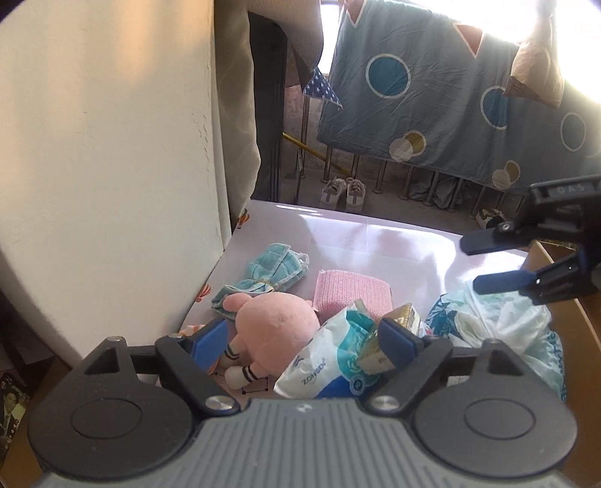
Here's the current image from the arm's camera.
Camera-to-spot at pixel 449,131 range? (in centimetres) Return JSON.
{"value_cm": 111.2}
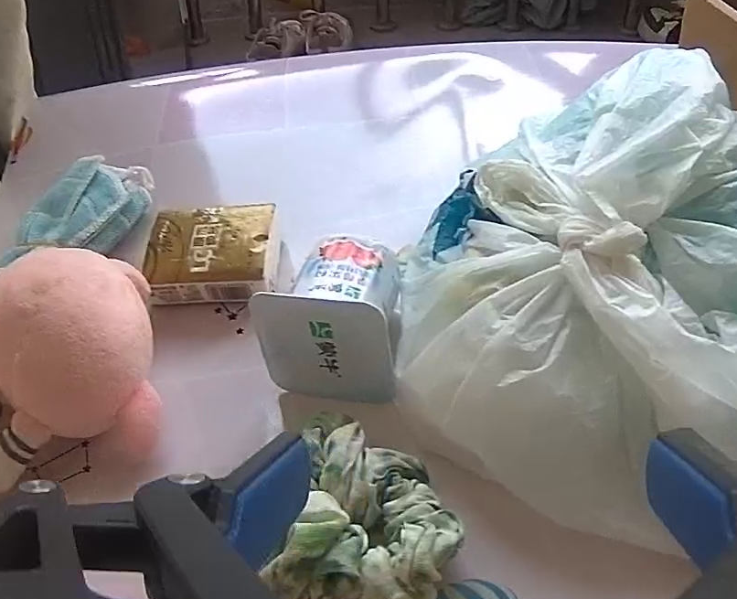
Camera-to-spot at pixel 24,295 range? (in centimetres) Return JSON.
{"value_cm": 28.0}
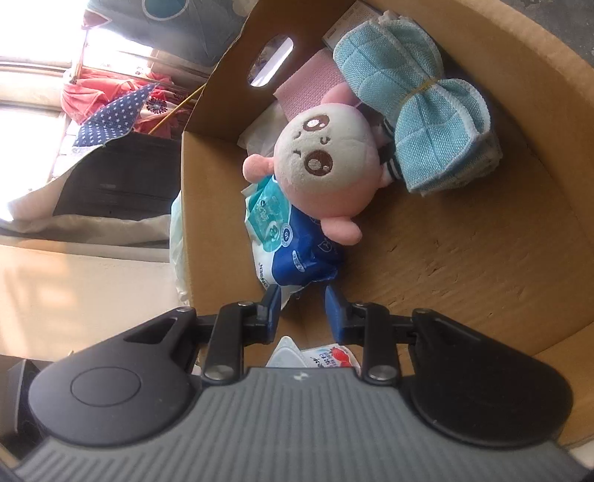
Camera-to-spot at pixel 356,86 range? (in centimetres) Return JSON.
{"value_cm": 17.6}
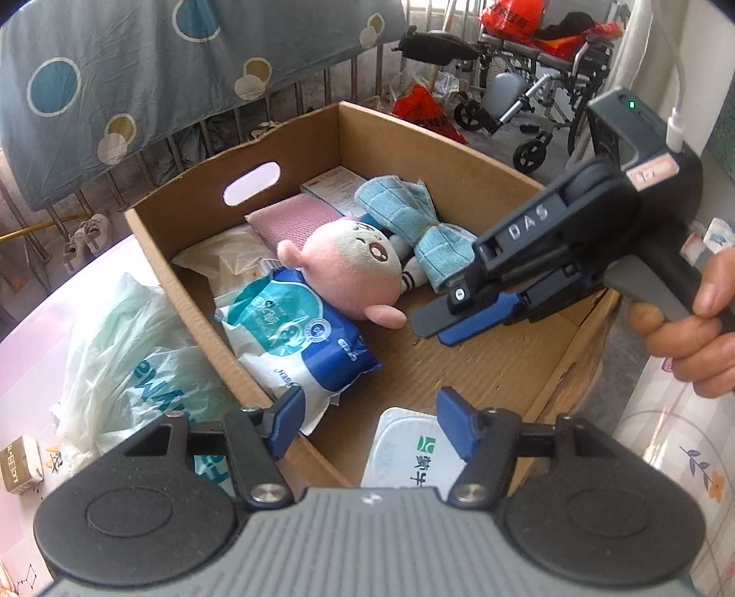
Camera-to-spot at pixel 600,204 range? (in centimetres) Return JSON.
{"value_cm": 12.6}
